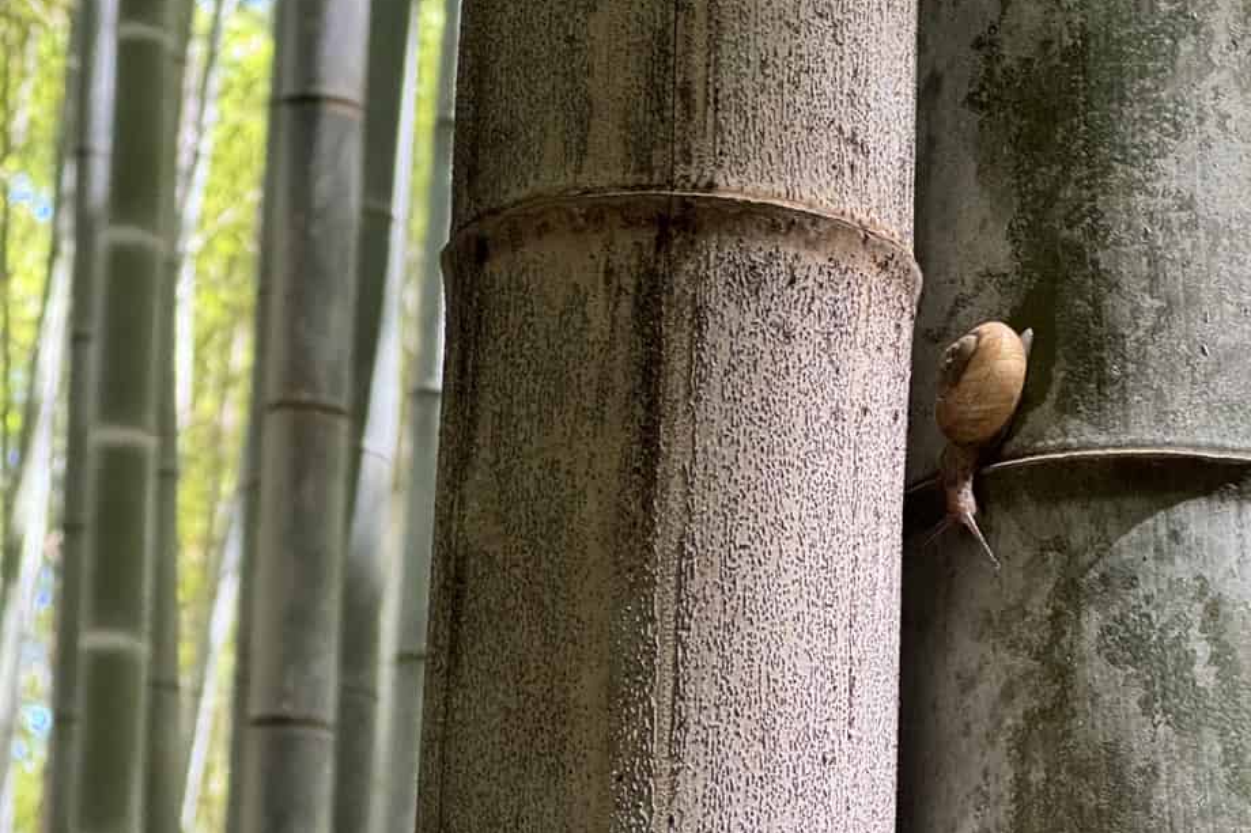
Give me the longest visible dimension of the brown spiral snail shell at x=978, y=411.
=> 4.0 cm.
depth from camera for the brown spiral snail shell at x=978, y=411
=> 79.4 cm.
